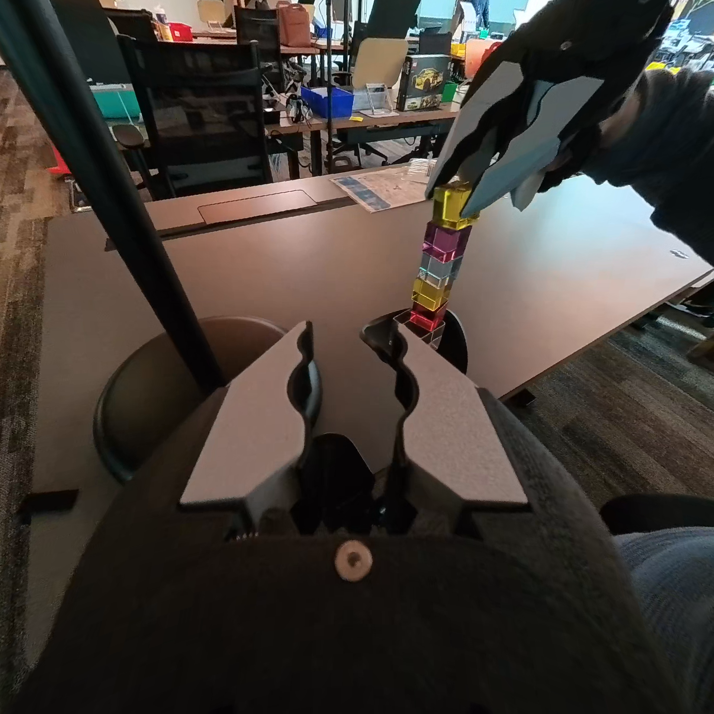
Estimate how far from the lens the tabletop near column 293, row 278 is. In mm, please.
526
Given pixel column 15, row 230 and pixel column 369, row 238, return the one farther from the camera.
pixel column 15, row 230
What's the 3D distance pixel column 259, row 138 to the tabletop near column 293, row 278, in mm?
1201
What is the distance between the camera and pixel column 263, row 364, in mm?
104
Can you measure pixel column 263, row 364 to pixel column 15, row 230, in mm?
3147
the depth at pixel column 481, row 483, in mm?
67
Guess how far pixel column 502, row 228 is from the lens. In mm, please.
691
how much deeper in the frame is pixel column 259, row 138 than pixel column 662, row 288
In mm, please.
764
